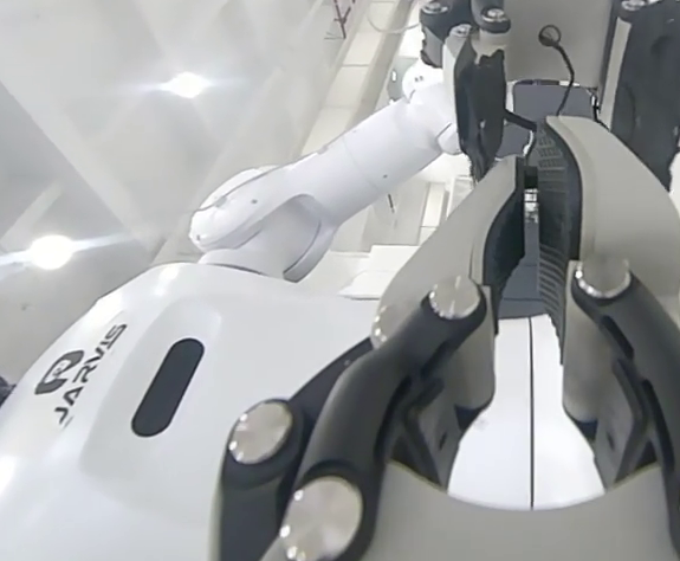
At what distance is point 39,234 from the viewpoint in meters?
5.51

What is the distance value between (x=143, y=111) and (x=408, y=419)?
5.86 metres

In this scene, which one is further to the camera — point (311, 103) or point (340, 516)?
point (311, 103)

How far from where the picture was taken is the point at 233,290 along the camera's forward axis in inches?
20.30

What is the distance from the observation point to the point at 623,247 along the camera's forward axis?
0.09 meters

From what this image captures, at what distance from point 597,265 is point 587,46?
131mm

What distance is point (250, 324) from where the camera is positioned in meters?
0.49

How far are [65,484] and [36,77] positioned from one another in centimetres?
520.0

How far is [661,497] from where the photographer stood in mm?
60

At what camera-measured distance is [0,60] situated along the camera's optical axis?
469.4 centimetres

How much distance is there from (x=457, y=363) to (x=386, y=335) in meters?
0.01

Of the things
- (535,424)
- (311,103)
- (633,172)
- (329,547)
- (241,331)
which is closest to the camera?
(329,547)

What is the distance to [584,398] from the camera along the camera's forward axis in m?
0.09

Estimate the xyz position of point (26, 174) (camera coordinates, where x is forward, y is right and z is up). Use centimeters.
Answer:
(524.3, -233.9, 94.6)

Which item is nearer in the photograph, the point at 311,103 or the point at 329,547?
the point at 329,547

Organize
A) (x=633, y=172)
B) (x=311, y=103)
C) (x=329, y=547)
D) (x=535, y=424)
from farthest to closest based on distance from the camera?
(x=311, y=103) > (x=535, y=424) > (x=633, y=172) > (x=329, y=547)

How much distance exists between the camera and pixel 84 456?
1.471 feet

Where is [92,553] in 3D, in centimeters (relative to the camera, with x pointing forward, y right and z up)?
(43.6, -13.0, -15.2)

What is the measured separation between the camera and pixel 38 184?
5.34 m

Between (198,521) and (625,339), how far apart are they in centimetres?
39.3

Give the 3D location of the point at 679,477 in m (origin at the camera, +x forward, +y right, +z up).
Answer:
(0.059, 0.039, -0.024)

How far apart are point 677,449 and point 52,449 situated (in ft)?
1.49

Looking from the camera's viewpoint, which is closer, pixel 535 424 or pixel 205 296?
pixel 535 424
